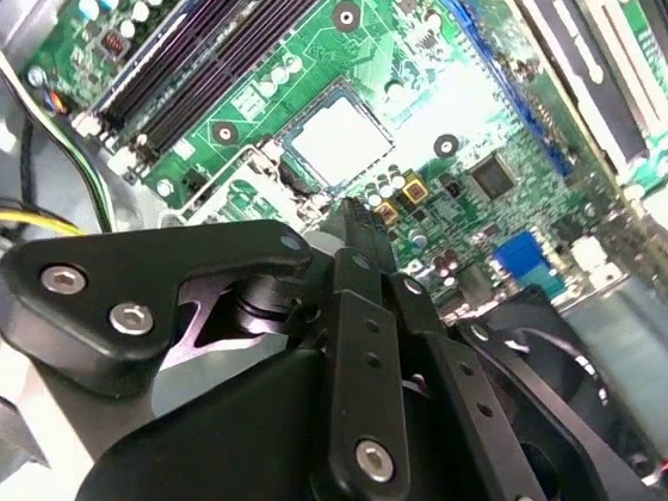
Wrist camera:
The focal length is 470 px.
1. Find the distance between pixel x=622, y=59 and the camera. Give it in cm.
19.6 cm
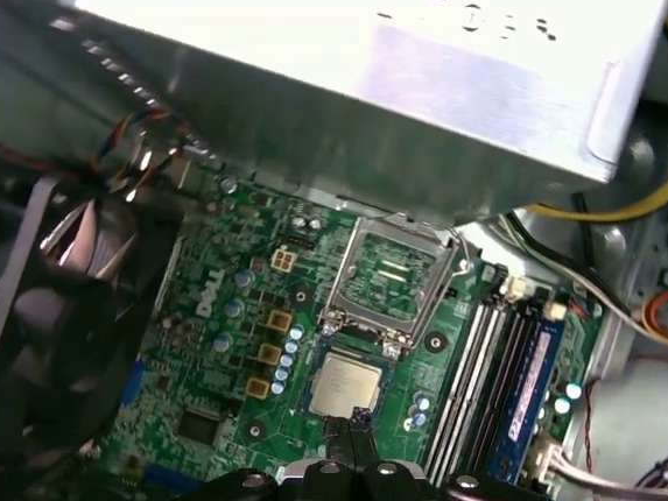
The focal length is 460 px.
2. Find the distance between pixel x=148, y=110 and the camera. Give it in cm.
17.2 cm
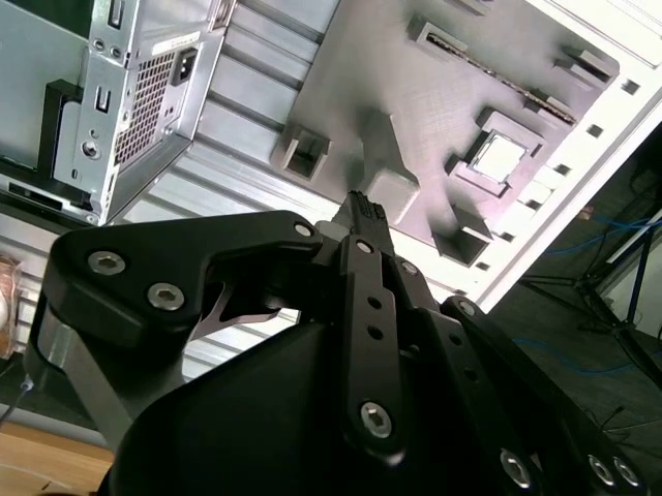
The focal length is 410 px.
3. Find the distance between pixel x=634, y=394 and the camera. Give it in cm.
180.0 cm
